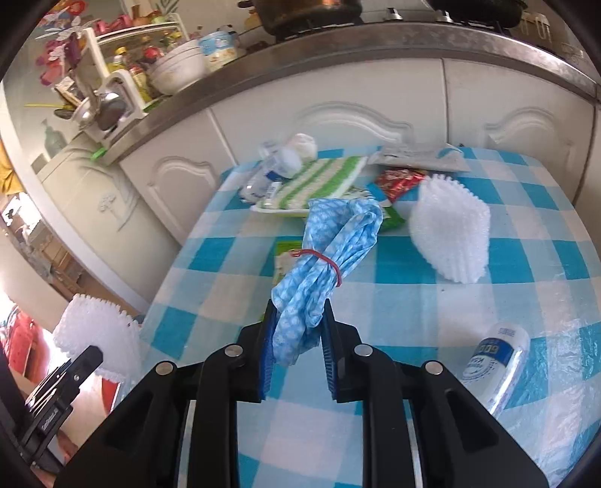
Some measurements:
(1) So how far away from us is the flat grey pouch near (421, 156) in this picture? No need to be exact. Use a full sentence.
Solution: From the lens, the flat grey pouch near (421, 156) is about 26 centimeters away.
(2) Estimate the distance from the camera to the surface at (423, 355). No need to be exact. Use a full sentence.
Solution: The distance between the lens and the surface at (423, 355) is 13 centimeters.
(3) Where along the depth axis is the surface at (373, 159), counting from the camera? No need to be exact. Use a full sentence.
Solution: Relative to the camera, the surface at (373, 159) sits at a depth of 30 centimeters.
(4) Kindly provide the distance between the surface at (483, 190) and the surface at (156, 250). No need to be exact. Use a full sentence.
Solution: The 3D distance between the surface at (483, 190) and the surface at (156, 250) comes to 94 centimeters.
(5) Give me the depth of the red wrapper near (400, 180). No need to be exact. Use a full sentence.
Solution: Along the camera's viewing axis, the red wrapper near (400, 180) is 24 centimeters out.
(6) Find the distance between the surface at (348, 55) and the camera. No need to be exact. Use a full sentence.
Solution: The surface at (348, 55) sits 24 centimeters from the camera.
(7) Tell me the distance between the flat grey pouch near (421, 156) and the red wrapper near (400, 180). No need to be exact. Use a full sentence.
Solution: Measured point to point, the flat grey pouch near (421, 156) and the red wrapper near (400, 180) are 7 centimeters apart.
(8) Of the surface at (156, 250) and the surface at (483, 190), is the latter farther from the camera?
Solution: nope
